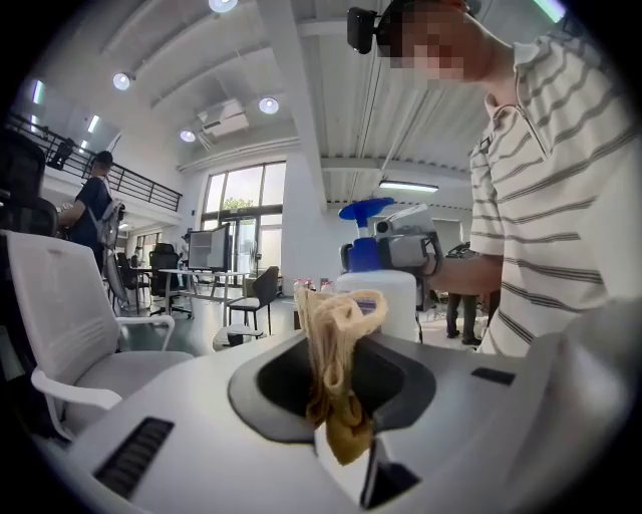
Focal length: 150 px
**Measure the point at (256,152) to the point at (409,194), straight line. (in meters)**
4.96

**Tell me how far into the scene the tan cloth at (336,345) sits, measured from the camera. (in meters)**
0.08

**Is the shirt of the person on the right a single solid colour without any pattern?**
No, the shirt has stripes.

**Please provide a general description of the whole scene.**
The photo shows a bright, high-ceilinged indoor space with chairs, desks and large windows. A person stands close to the camera on the right, while another person with a backpack stands on the left. A tan cloth hangs in the foreground, with a blue-topped item and a white container behind it.

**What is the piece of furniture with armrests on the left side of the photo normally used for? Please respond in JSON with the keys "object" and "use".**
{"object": "chair", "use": "sitting"}

**So how far is the tan cloth at (336,345) from the dispenser at (379,277) (meters)?**
0.05

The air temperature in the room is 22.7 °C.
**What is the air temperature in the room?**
22.7 °C

